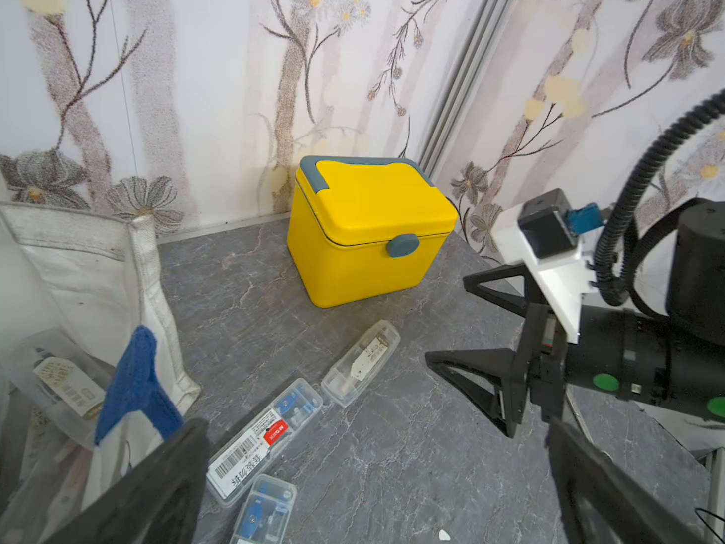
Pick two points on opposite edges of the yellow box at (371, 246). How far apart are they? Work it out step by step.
Actual span ≈ 19.5 cm
Endpoints: (370, 296), (374, 158)
Span in the image = √((374 - 370)² + (296 - 158)²) = 138 px
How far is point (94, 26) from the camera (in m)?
0.33
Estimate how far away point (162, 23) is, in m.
0.36
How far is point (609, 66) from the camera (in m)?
0.54
